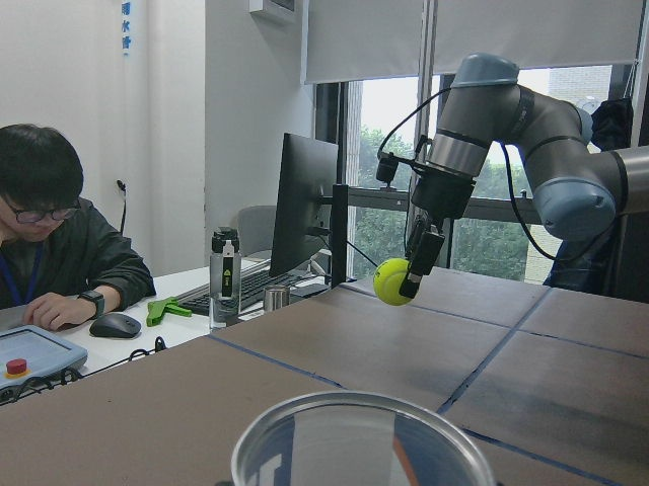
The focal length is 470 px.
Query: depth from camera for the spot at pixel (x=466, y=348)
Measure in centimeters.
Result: roughly 77.3 cm
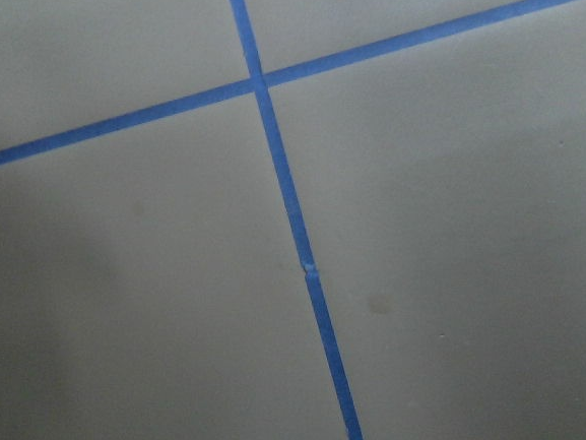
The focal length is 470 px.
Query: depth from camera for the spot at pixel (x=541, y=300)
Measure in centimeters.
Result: roughly 33.1 cm
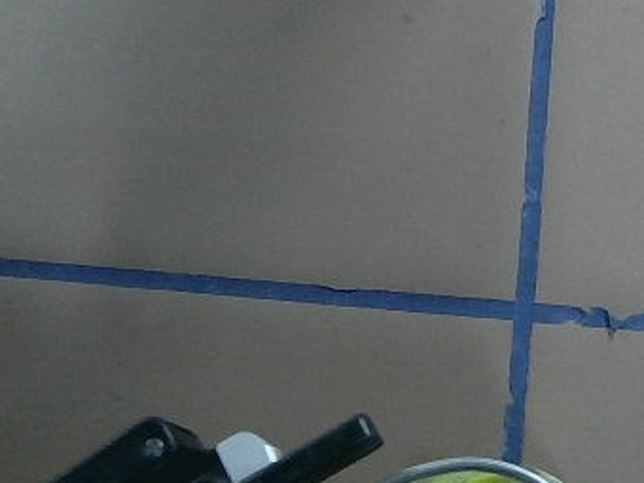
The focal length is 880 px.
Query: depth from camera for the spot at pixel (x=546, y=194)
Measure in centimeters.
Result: roughly 44.6 cm
